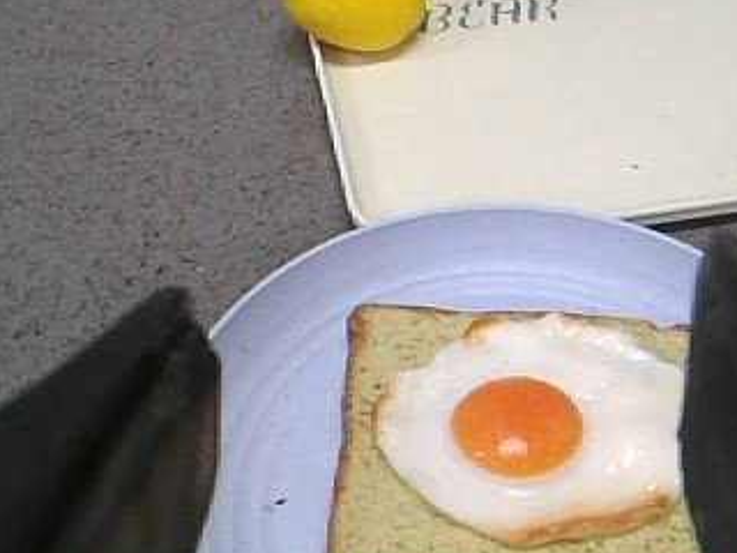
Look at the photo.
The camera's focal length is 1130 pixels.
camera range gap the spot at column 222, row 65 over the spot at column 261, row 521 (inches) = 8
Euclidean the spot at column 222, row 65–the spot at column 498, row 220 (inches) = 8
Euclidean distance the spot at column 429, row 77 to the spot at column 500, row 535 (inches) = 11
